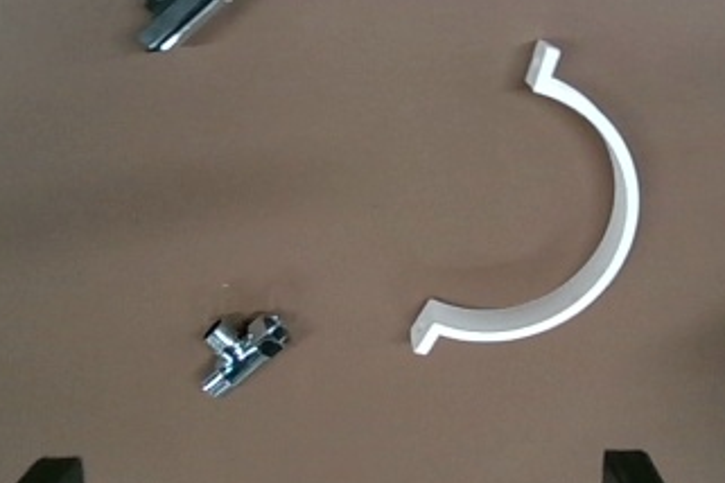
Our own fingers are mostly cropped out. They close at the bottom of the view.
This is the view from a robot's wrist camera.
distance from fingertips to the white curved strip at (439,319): 14.0 inches
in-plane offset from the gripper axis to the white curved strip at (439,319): right by 1.2 inches; down by 2.9 inches
